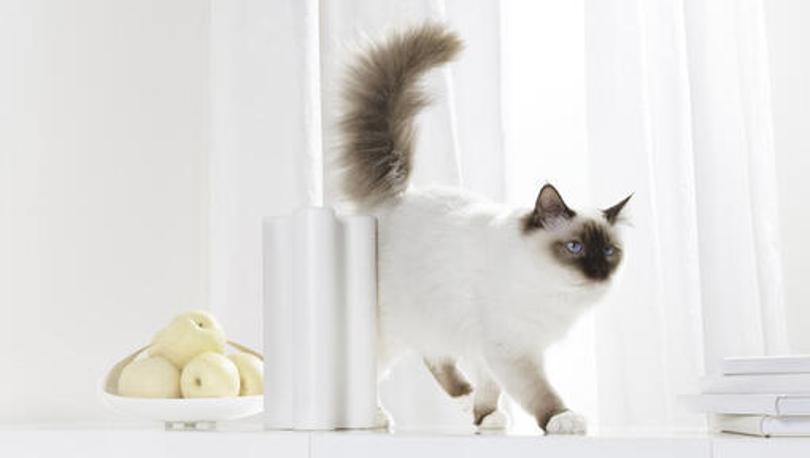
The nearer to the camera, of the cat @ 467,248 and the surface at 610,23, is the cat @ 467,248.
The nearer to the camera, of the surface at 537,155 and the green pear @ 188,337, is the green pear @ 188,337.
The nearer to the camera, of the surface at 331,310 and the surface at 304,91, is the surface at 331,310.
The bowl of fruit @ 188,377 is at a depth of 5.3 ft.
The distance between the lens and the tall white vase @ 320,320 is 4.9 ft.
